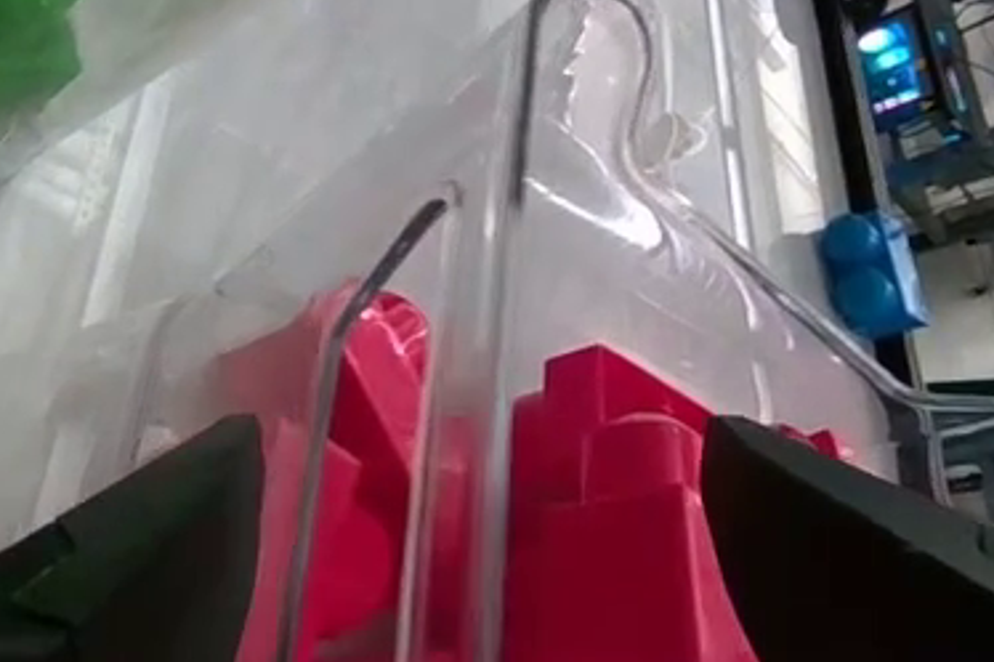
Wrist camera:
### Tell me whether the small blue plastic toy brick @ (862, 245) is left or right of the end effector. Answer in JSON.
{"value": "right"}

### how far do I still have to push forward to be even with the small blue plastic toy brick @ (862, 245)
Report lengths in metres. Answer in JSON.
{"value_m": 0.365}

